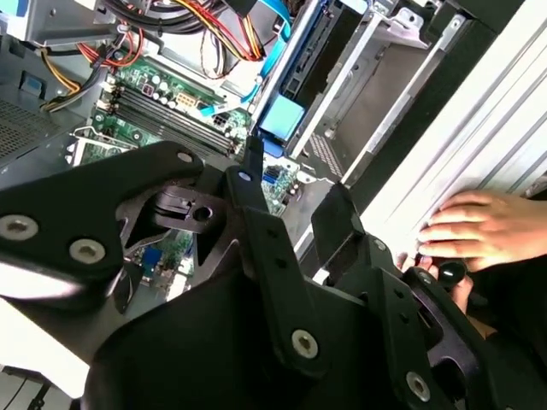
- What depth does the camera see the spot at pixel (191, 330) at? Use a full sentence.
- The z-distance from the camera to the spot at pixel (191, 330) is 6.5 cm.
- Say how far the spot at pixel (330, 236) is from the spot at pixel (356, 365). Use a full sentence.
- A straight line from the spot at pixel (330, 236) to the spot at pixel (356, 365) would be 6.7 cm long.
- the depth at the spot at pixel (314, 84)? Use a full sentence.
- The spot at pixel (314, 84) has a depth from the camera of 23.0 cm.
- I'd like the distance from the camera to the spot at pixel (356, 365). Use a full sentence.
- Looking through the camera, the spot at pixel (356, 365) is about 7.4 cm away.
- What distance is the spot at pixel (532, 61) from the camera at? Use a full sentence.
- The distance from the camera to the spot at pixel (532, 61) is 36.6 cm.
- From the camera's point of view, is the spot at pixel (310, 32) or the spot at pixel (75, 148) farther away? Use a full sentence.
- Of the spot at pixel (75, 148) and the spot at pixel (310, 32), the more distant from the viewpoint is the spot at pixel (75, 148).
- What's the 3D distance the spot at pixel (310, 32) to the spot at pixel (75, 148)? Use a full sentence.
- Taking depth into account, the spot at pixel (310, 32) and the spot at pixel (75, 148) are 28.5 cm apart.
